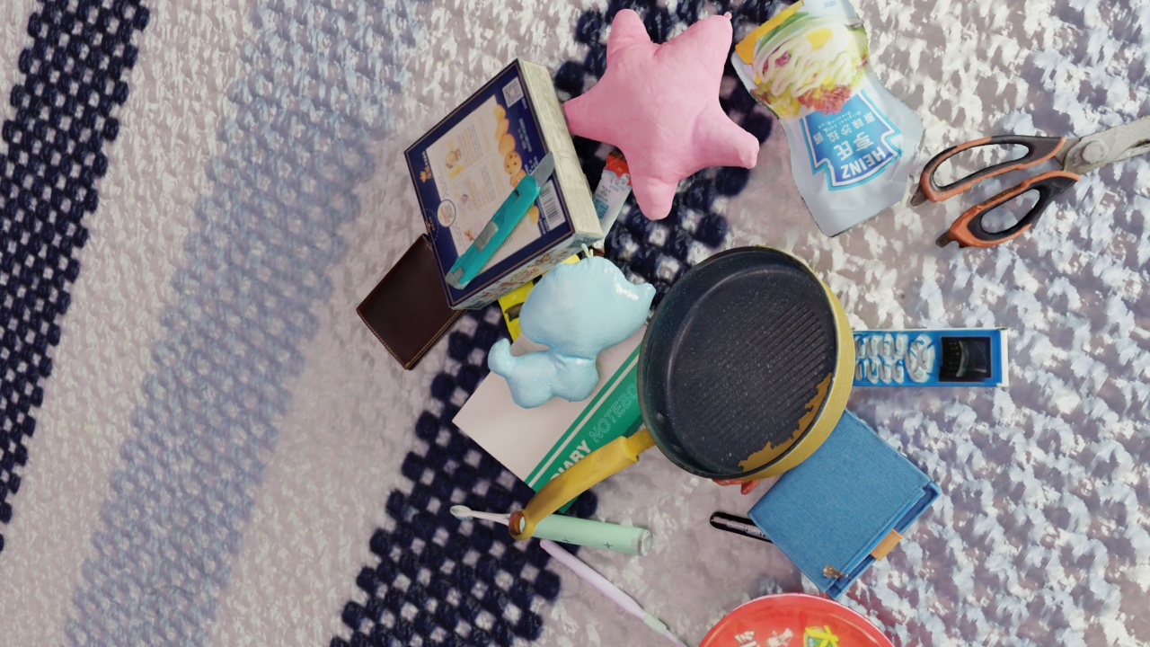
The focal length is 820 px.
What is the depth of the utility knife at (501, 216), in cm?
76.1
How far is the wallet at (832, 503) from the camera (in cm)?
70.9
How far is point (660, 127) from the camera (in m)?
0.70
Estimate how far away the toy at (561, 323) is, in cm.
76.1
